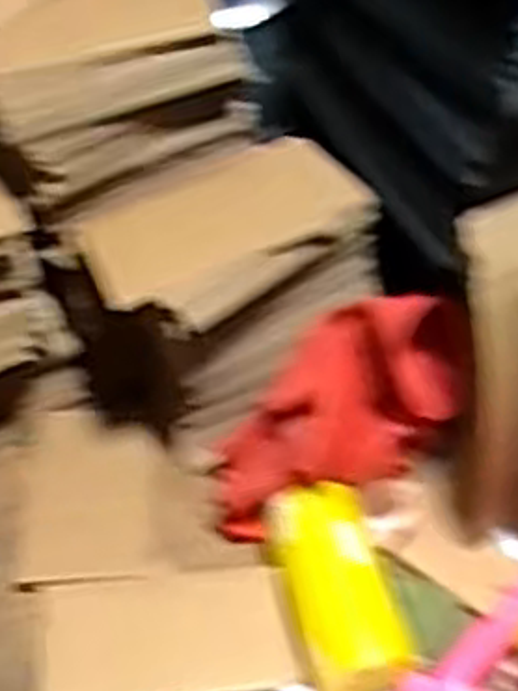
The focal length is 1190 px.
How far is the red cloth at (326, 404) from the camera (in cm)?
74.8
